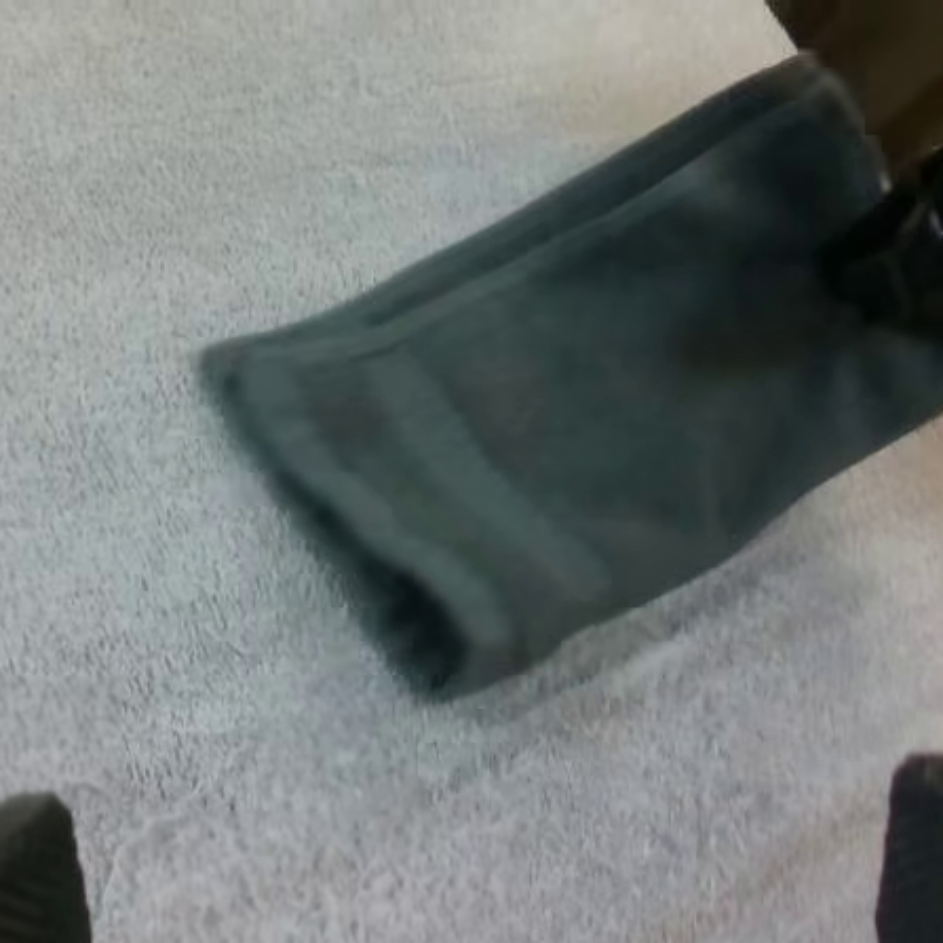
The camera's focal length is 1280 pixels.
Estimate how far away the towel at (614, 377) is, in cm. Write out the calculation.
Actual span ≈ 14.9 cm
Endpoints: (523, 209), (716, 565)
Apparent span = √((716 - 523)² + (565 - 209)²) = 405 px
Depth = focal length × actual span / apparent span = 1280 × 14.9 / 405 = 47.1 cm
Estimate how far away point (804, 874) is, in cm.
44.7
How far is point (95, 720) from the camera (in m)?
0.363
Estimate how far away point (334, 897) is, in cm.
37.0
